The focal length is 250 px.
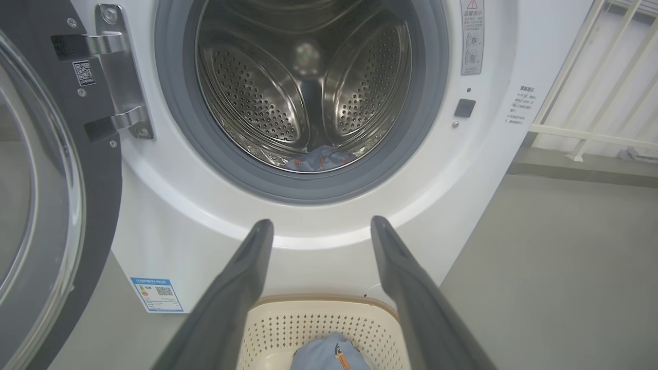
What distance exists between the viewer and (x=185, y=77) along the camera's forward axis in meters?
0.28

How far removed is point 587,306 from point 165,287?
1012 mm

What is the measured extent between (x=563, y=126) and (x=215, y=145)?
5.768 ft

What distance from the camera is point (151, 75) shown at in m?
0.27

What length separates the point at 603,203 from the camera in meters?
1.15

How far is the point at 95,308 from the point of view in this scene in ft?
1.61

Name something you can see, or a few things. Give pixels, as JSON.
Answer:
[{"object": "rubber ring", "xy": [308, 190]}]

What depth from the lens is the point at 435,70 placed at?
0.944ft

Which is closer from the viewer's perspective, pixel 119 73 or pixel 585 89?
pixel 119 73

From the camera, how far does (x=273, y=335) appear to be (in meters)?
0.46

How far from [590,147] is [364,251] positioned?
1.87 m

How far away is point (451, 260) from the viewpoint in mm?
461

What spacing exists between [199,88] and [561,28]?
1.378ft

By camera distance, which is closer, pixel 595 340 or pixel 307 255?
pixel 307 255

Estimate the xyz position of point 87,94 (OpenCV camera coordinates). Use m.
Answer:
(-0.218, -0.096, 0.217)

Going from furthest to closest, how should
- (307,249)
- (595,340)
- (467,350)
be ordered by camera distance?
1. (595,340)
2. (307,249)
3. (467,350)

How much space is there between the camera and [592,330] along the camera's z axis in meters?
0.59

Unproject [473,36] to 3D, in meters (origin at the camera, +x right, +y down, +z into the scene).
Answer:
(0.160, -0.181, 0.272)
